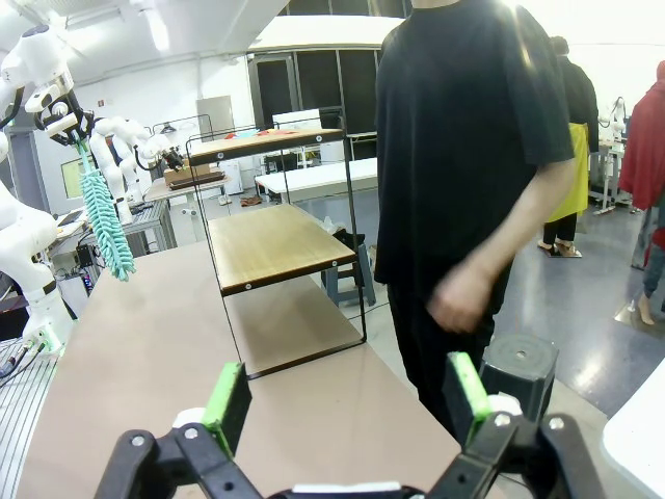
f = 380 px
Input: Where along the depth axis is pixel 112,22, counting from the camera?
Output: about 2.91 m
Input: Pixel 570,338 is how far from the camera?
Output: about 1.64 m
Input: farther from camera: pixel 17,159 or pixel 240,69?
Output: pixel 240,69
Input: From where the camera sits, does pixel 531,353 lie nearer than pixel 251,320?
Output: no
Input: Looking at this photo, what's the depth of pixel 366,209?
Output: about 3.88 m
